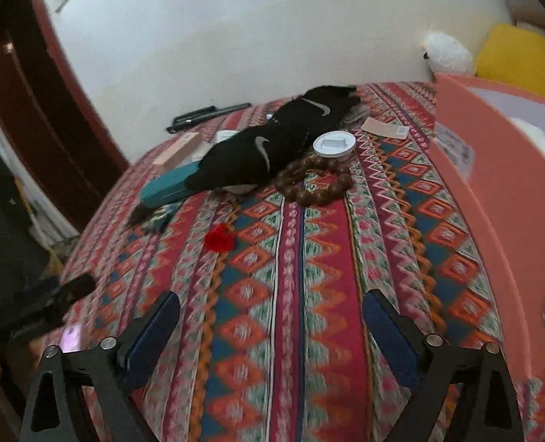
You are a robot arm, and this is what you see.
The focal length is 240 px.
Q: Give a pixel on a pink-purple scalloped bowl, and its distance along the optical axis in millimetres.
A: I don't see a pink-purple scalloped bowl.
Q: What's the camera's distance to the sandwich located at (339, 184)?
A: No sandwich in view, so I can't say.
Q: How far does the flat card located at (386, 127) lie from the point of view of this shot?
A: 380mm from the camera.
